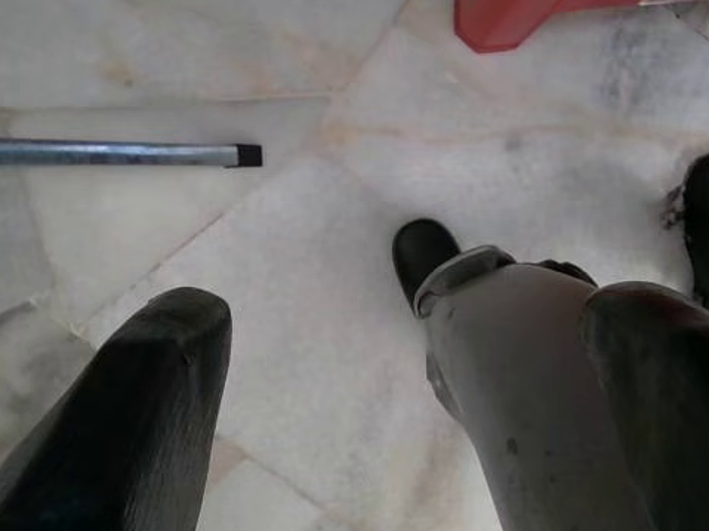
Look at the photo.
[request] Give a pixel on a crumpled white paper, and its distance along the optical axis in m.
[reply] This photo doesn't show any crumpled white paper.
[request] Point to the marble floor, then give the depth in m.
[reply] (182, 96), 0.601 m
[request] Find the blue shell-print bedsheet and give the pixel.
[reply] The camera can't see the blue shell-print bedsheet from here.
